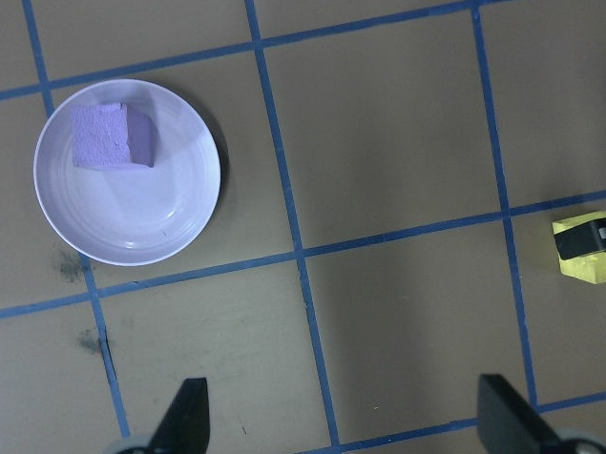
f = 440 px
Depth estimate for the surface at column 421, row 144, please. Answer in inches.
19.5 inches
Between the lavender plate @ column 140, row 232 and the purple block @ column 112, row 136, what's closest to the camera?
the purple block
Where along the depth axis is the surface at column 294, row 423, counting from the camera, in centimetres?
52.0 centimetres
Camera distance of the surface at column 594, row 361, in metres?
0.514 metres
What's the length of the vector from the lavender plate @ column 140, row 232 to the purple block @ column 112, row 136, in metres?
0.116 metres
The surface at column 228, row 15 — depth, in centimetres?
48.3 centimetres
